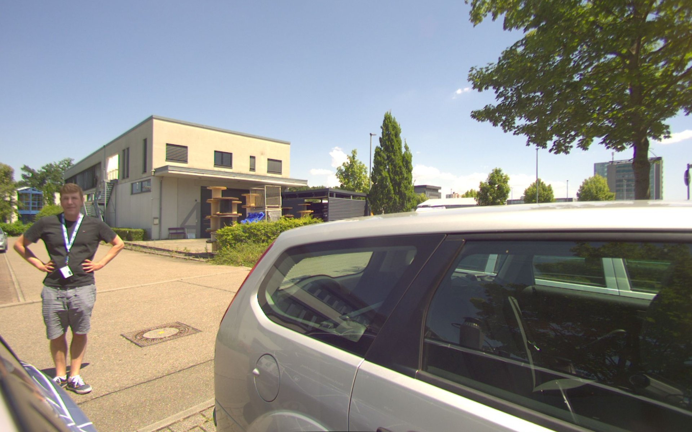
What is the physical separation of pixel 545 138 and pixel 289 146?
27.6 m

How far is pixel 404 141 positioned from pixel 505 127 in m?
16.4

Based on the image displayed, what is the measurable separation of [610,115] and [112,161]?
42.8 metres

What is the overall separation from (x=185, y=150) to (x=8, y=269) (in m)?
17.7

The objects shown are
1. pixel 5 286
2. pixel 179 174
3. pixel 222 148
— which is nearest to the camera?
pixel 5 286

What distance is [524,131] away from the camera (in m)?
10.4

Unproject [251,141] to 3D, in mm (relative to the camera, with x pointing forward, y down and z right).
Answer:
(32529, -6429, -8083)

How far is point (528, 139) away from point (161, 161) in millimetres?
25580

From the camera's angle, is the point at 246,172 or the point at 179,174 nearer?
the point at 179,174

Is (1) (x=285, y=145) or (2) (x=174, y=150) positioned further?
(1) (x=285, y=145)

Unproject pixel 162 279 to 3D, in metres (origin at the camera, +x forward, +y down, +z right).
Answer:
(9.29, 1.63, -4.60)

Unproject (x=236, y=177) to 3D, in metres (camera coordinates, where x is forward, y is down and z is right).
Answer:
(28.20, -2.85, -8.16)

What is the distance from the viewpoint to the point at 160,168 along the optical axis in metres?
25.7

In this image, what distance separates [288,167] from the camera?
35.4 meters

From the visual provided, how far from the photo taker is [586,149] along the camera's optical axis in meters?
10.0

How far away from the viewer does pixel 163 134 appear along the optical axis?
27.4 m

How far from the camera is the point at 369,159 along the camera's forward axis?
29966 mm

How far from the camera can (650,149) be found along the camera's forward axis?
754 cm

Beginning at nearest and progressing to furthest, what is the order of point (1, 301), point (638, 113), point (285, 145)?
1. point (1, 301)
2. point (638, 113)
3. point (285, 145)

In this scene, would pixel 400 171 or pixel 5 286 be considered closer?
pixel 5 286

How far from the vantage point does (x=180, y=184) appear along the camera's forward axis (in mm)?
28164

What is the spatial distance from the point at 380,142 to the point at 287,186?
393 inches

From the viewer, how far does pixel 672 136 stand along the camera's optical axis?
9.48 m
